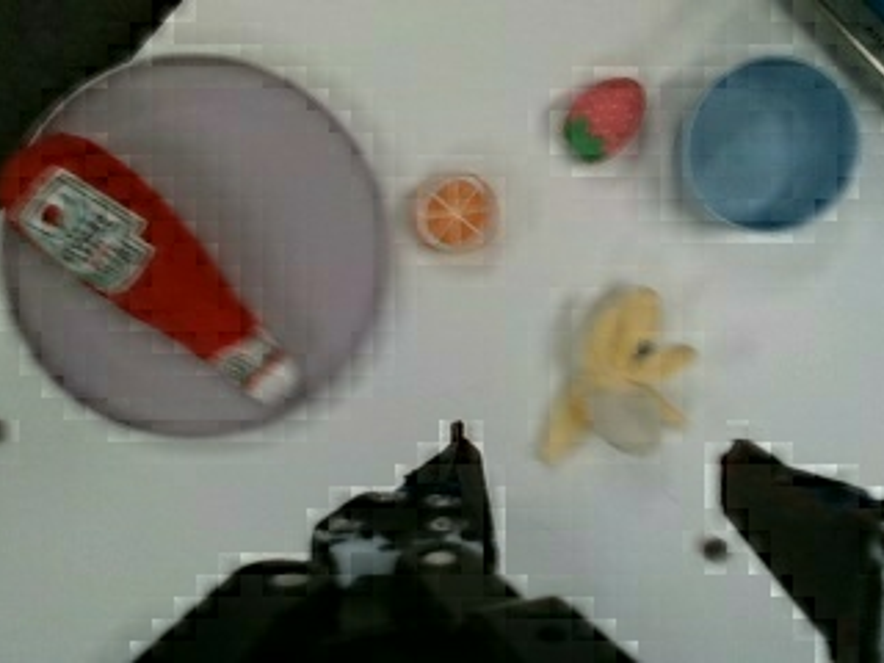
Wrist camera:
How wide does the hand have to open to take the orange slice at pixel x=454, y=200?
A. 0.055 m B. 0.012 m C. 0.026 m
A.
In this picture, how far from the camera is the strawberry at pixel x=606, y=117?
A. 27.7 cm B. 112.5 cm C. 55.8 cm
C.
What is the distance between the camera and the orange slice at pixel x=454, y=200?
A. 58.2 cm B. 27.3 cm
A.
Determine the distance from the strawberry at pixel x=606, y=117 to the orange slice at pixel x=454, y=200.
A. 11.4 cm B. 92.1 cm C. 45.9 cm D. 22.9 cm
A.
